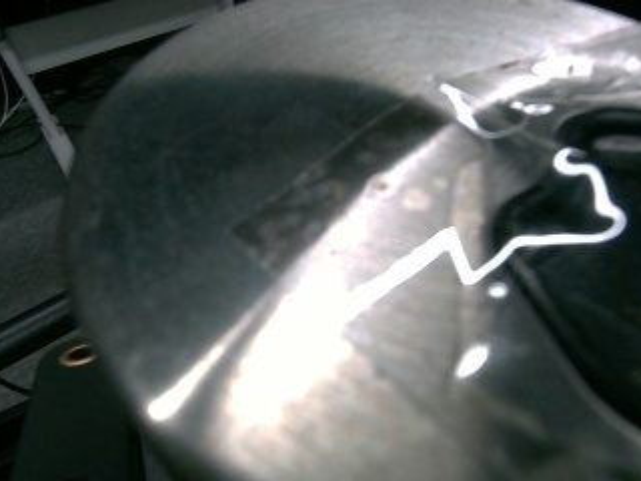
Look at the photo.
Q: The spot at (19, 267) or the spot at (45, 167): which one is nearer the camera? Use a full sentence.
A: Of the spot at (19, 267) and the spot at (45, 167), the camera is closer to the spot at (19, 267).
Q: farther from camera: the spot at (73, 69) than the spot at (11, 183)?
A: yes
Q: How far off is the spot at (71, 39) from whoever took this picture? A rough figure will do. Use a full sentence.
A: Measured from the camera, the spot at (71, 39) is 1.4m away.
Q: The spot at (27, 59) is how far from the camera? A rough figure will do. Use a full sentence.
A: Relative to the camera, the spot at (27, 59) sits at a depth of 1.3m.
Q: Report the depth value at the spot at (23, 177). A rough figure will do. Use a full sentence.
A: In this image, the depth of the spot at (23, 177) is roughly 1.4m.
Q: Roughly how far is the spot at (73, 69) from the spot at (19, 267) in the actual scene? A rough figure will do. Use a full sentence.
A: In the real scene, the spot at (73, 69) and the spot at (19, 267) are separated by 0.9m, point to point.
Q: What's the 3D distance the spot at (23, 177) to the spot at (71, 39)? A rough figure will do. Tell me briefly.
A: Straight-line distance, the spot at (23, 177) to the spot at (71, 39): 0.5m.
